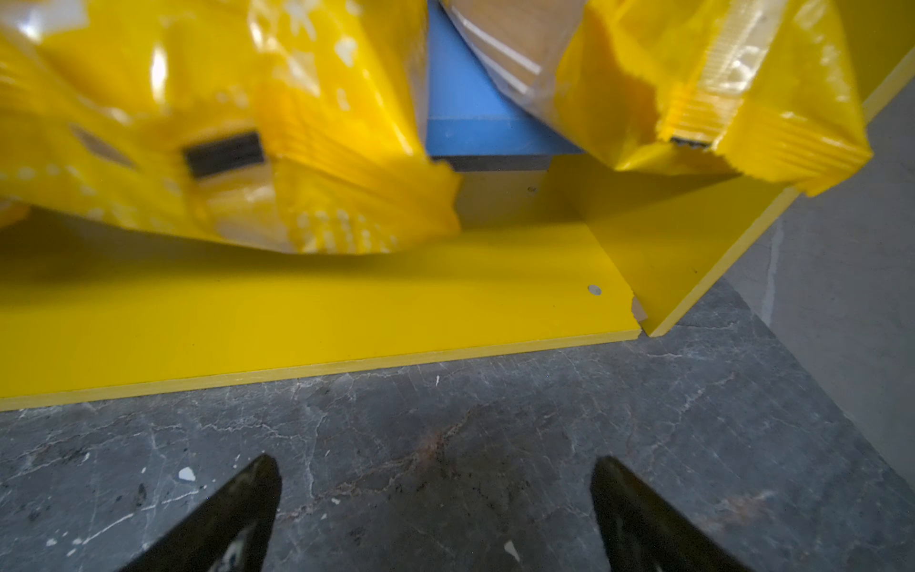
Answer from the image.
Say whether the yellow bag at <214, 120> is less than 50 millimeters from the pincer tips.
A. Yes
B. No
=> B
